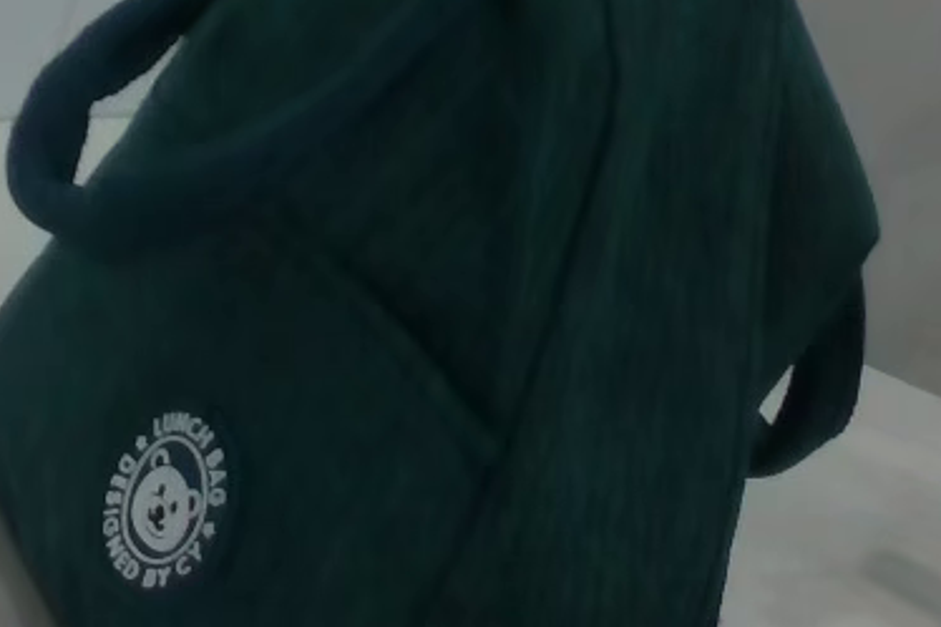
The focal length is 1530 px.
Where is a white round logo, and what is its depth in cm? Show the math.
Location: (169, 484)
Opposite edges: (146, 587), (185, 415)
Size in pixels = √((185 - 146)² + (587 - 415)²) = 176 px
Real size ≈ 3.7 cm
Distance from the camera = focal length · real size / size in pixels = 1530 · 3.7 / 176 = 32.2 cm
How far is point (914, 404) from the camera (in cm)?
85.9
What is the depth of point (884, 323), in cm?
149.3
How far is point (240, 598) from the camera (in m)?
0.302
